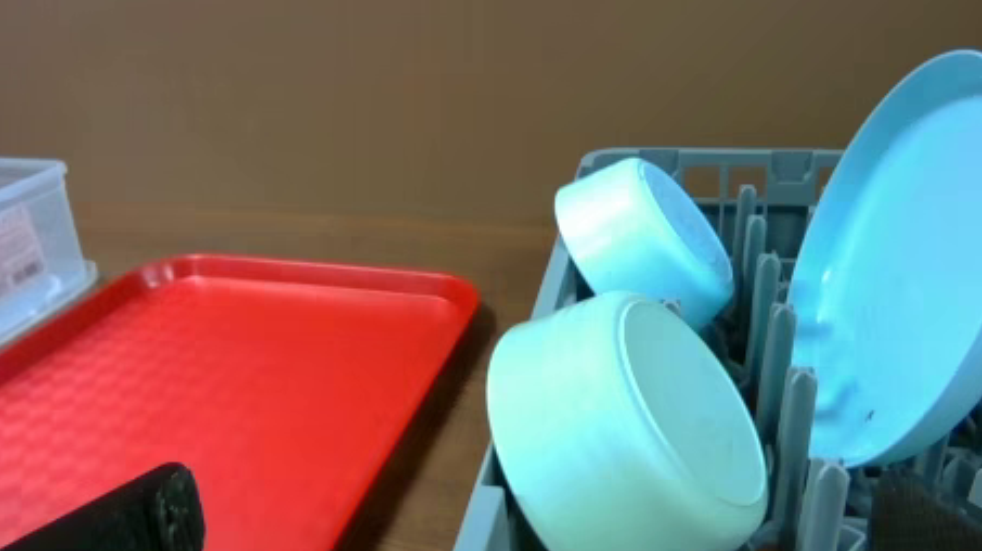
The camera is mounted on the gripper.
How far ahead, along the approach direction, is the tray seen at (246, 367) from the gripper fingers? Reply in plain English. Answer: Moving straight along its axis, the tool tip reaches the level of the tray seen at (246, 367) after 311 mm.
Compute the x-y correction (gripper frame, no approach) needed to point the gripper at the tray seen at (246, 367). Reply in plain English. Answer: To center the tray seen at (246, 367) on the tool axis, the gripper moves 191 mm to the left and 194 mm down.
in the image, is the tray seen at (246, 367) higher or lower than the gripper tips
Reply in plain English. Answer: The tray seen at (246, 367) is higher in the image.
